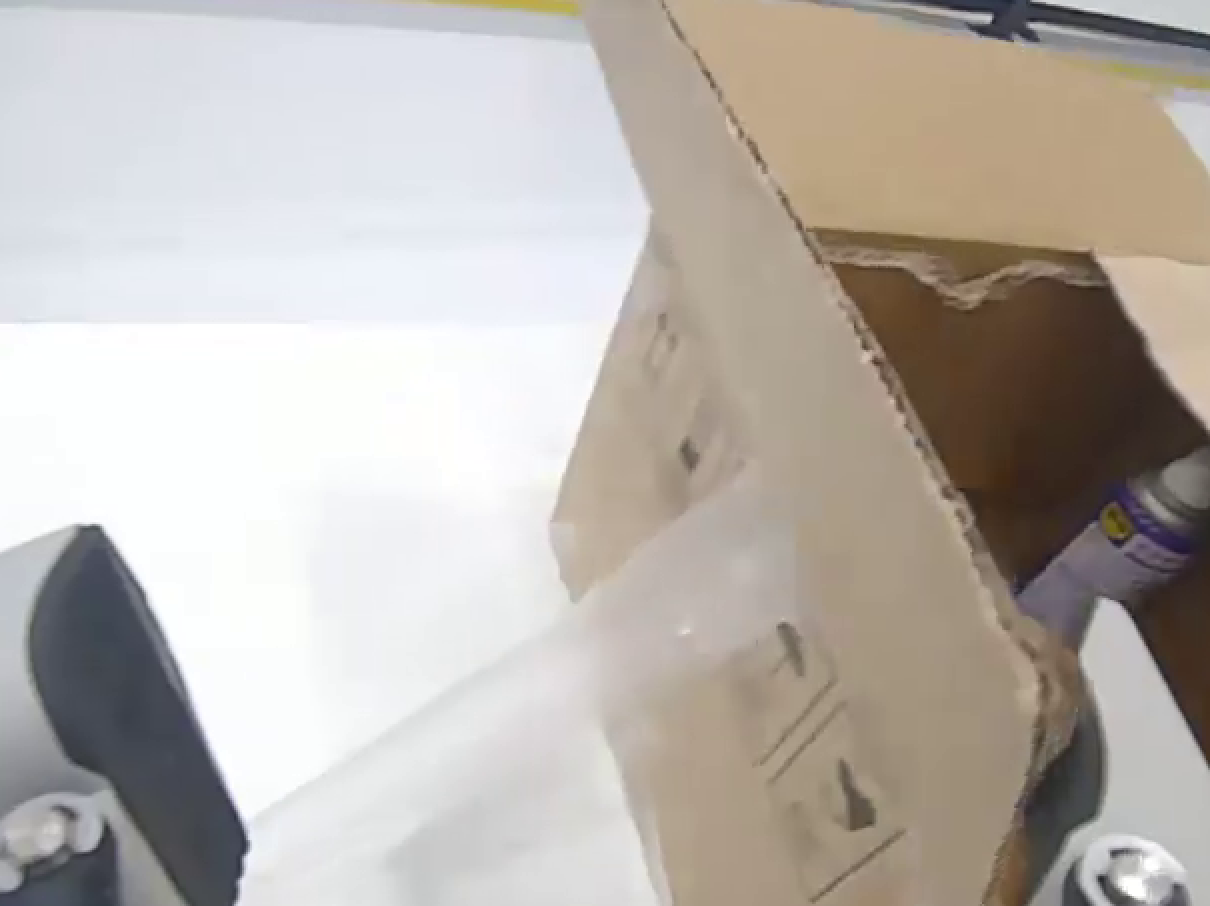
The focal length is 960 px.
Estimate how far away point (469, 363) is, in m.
0.484
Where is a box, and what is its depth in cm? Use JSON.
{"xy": [943, 285], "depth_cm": 35.6}
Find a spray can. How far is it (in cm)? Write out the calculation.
Pixel: (1149, 527)
Opposite edges: (1098, 510), (1172, 577)
Size in pixels = √((1172 - 1098)² + (577 - 510)²) = 100 px
Actual size ≈ 4.1 cm
Distance from the camera = focal length · actual size / size in pixels = 960 · 4.1 / 100 = 39.4 cm
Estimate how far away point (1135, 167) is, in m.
0.417
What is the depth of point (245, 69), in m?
1.755
